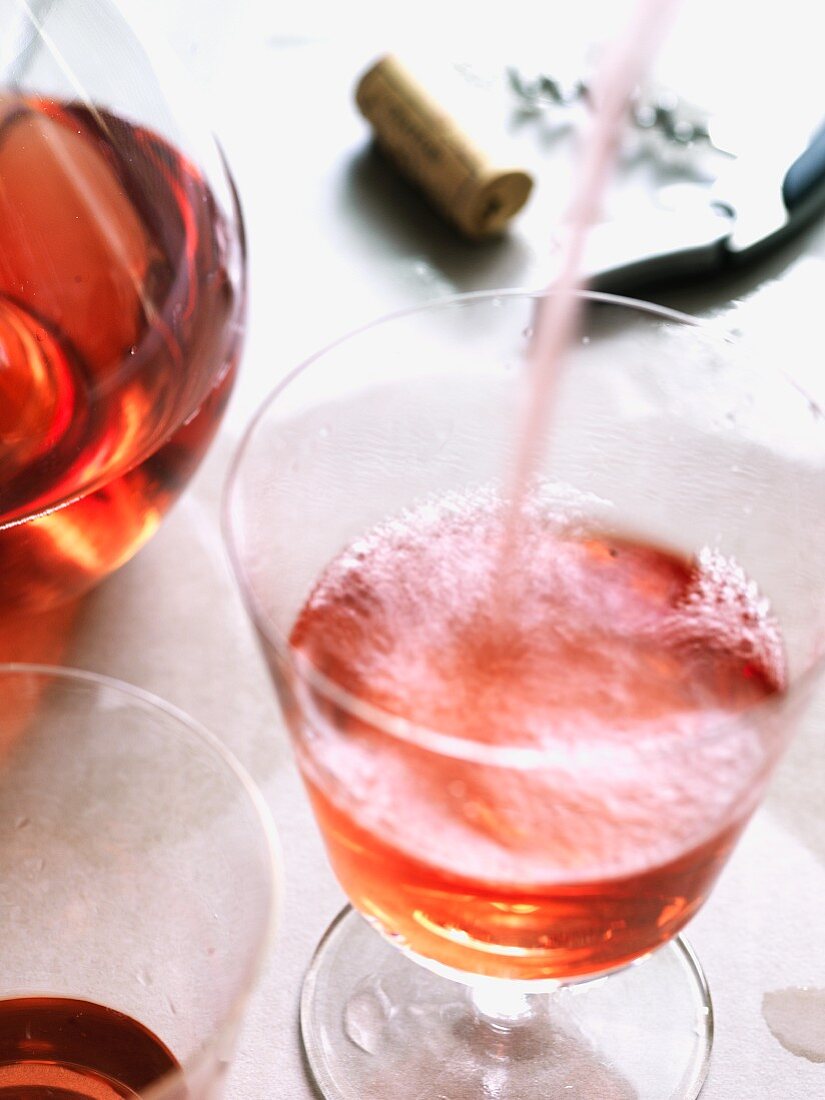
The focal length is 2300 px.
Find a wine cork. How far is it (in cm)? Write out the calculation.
Position in the image: (439, 153)
Endpoints: (364, 74), (507, 221)
Size in pixels = sqrt((507 - 364)**2 + (221 - 74)**2) = 205 px
Physical size ~ 4.2 cm
Distance from the camera = focal length * physical size / size in pixels = 2300 * 4.2 / 205 = 47.1 cm
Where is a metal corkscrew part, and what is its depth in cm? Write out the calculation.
Position in the image: (644, 108)
Endpoints: (507, 79), (727, 150)
Size in pixels = sqrt((727 - 507)**2 + (150 - 79)**2) = 231 px
Physical size ~ 5.0 cm
Distance from the camera = focal length * physical size / size in pixels = 2300 * 5.0 / 231 = 49.8 cm
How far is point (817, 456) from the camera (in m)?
0.343
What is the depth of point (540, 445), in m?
0.369
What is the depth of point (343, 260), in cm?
46.8
